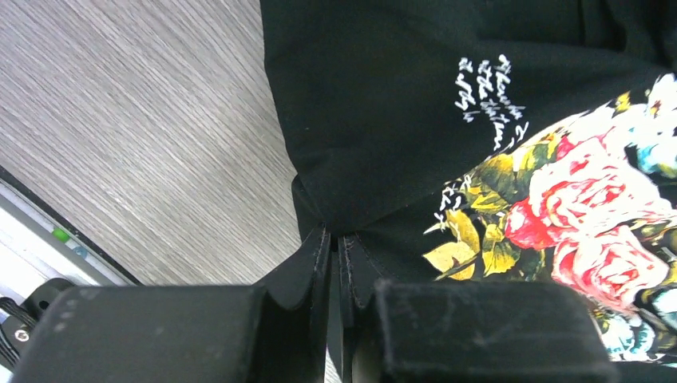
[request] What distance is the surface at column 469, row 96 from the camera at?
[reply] 6.6 inches
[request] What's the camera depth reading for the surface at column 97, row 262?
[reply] 8.3 inches
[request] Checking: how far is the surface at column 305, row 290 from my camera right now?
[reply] 3.1 inches
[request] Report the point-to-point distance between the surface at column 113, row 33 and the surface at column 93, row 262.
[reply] 5.3 inches
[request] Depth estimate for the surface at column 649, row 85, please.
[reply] 6.8 inches
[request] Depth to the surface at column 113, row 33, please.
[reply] 7.0 inches
